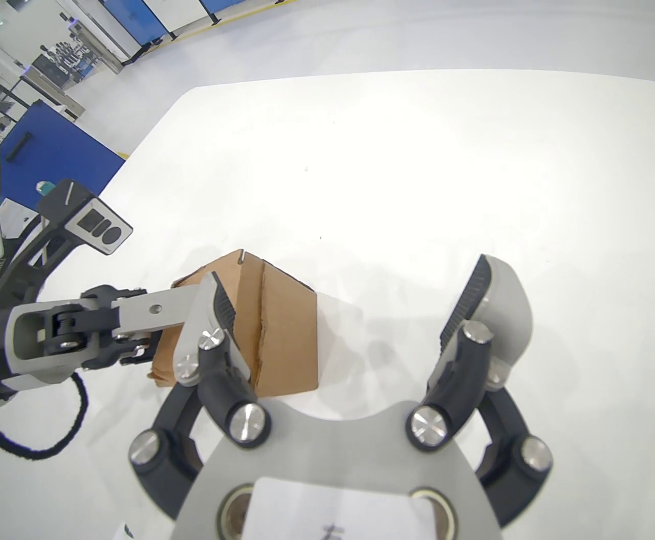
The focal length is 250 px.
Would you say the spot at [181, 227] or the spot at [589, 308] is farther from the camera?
The spot at [181, 227].
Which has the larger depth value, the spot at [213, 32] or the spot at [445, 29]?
The spot at [213, 32].
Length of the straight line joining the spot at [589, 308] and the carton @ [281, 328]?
Approximately 0.208 m.
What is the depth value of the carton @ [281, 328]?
Approximately 0.168 m.
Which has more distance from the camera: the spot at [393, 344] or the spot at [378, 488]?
The spot at [393, 344].
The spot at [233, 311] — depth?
Approximately 0.109 m.
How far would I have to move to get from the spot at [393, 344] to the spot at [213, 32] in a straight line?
Approximately 4.876 m.
